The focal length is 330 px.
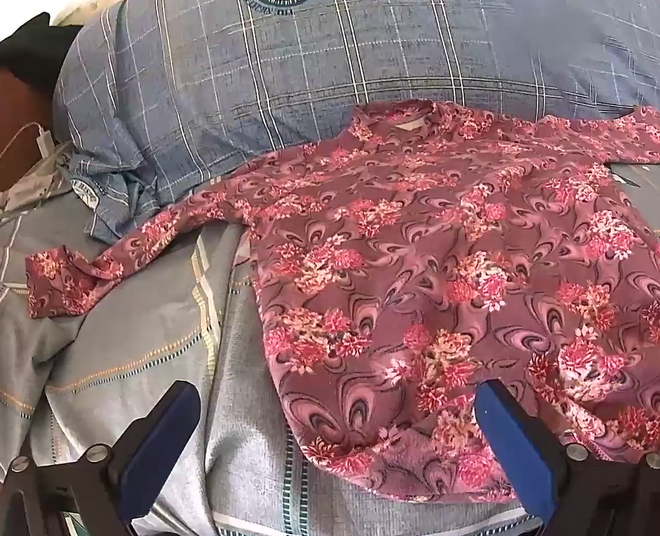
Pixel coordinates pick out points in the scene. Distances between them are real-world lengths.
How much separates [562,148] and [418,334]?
0.374 metres

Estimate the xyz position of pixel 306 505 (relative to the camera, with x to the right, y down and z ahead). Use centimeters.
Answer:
(-1.4, 13.4, 15.0)

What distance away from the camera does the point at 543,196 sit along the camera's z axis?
0.874ft

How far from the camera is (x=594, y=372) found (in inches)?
5.26

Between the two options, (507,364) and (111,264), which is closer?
(507,364)

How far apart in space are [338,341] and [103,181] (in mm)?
526

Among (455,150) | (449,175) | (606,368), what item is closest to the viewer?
(606,368)

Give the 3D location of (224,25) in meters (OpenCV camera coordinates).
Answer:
(-0.177, -0.410, 0.416)

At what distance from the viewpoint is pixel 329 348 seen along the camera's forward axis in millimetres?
198

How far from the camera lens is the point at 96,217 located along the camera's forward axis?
0.424 meters

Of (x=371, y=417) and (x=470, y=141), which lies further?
(x=470, y=141)

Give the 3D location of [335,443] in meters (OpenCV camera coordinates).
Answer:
(0.003, 0.092, 0.155)

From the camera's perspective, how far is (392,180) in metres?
0.348

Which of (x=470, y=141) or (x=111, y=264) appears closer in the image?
(x=111, y=264)

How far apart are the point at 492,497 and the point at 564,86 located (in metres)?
0.604

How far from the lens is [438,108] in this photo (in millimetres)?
426

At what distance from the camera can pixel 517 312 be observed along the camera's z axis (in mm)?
181

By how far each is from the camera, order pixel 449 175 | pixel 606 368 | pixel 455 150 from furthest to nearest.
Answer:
pixel 455 150, pixel 449 175, pixel 606 368

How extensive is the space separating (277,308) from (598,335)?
217 millimetres

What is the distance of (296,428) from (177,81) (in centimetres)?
56.0

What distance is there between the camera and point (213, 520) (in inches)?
6.19

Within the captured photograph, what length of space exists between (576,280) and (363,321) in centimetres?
16.6

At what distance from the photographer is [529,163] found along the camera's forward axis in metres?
0.306
